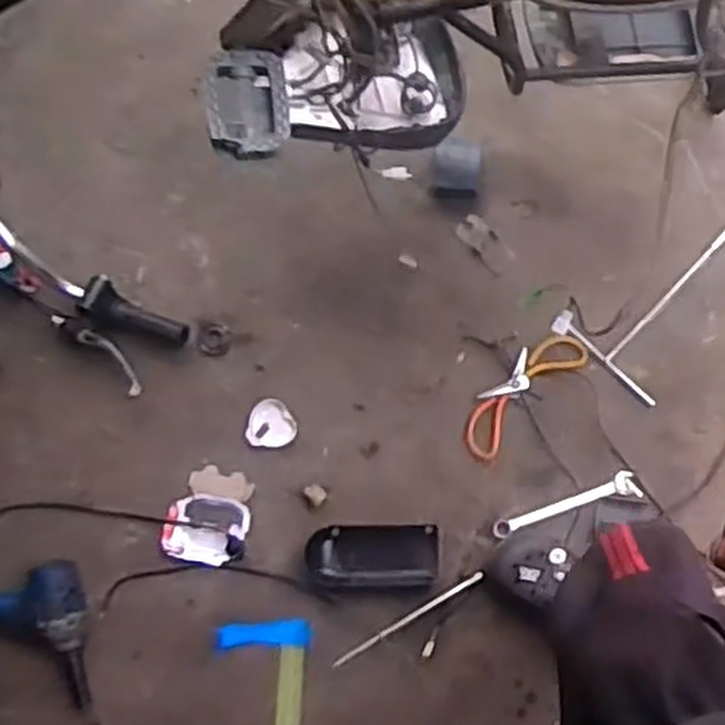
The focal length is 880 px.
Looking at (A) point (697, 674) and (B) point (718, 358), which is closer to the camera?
(A) point (697, 674)

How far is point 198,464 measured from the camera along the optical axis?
4.833 ft

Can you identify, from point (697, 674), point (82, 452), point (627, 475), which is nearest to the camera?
point (697, 674)

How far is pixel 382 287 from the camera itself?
1432 millimetres

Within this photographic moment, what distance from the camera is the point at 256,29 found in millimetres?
848

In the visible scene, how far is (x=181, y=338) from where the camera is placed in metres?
1.456

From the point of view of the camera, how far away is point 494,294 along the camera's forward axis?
138.8cm

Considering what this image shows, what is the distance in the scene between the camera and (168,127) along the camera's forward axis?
1607 mm

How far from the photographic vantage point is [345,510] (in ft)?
4.427

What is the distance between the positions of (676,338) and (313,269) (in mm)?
593

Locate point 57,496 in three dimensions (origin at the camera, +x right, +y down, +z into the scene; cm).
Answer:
(-46.5, 21.3, 148.5)

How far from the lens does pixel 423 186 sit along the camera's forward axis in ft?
4.663

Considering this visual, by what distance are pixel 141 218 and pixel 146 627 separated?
0.666 meters

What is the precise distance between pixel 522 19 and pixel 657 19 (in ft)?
0.626

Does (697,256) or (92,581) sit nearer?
(697,256)

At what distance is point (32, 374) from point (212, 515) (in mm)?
374

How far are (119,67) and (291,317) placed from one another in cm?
54.2

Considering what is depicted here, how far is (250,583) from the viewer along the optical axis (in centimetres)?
140.1

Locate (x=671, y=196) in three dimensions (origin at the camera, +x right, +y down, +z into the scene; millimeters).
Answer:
(495, -266, 1353)

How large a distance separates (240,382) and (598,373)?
0.565 meters

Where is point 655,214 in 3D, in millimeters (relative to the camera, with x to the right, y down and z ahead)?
(469, -237, 1355)

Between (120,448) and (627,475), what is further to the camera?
(120,448)

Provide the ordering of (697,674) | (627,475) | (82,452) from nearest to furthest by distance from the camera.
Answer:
(697,674), (627,475), (82,452)
